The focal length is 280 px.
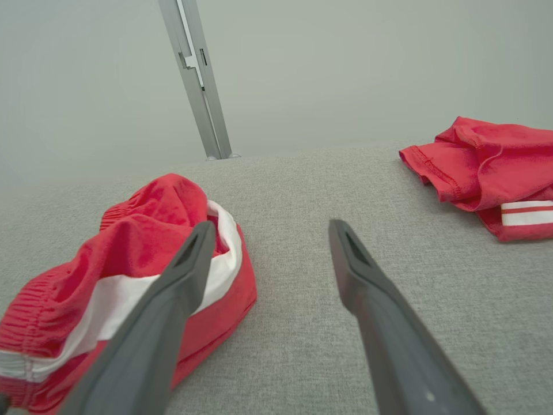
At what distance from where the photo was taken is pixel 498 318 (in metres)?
0.181

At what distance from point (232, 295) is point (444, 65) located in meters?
0.713

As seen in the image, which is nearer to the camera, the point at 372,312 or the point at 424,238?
the point at 372,312

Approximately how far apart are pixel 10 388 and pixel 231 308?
0.120 m

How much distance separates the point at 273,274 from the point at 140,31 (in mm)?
671

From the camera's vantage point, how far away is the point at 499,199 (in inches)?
8.77

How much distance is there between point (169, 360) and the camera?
6.6 cm

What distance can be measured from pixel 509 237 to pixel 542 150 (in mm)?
101

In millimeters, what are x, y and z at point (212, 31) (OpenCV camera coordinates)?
(-141, -390, 616)

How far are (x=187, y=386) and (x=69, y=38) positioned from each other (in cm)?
80.6

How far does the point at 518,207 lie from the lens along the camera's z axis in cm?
22.3

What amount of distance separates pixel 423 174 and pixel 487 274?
0.114 m

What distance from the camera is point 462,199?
252 mm

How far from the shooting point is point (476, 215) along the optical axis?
0.255 metres

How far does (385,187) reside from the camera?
0.309 m

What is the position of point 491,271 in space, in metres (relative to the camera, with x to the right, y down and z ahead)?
(0.153, 0.045, 0.208)

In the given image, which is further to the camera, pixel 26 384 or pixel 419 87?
pixel 419 87

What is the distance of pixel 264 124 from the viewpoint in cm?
73.3

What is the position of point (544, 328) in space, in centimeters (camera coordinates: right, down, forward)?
(16.1, 7.3, 17.3)

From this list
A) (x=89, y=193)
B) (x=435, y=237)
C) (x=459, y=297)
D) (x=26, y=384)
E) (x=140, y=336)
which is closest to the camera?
(x=140, y=336)

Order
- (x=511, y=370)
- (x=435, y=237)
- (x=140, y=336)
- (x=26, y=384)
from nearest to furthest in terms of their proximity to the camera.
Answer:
(x=140, y=336) < (x=26, y=384) < (x=511, y=370) < (x=435, y=237)

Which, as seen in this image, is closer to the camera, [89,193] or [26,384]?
[26,384]

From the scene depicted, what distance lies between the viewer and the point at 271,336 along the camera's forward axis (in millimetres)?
188
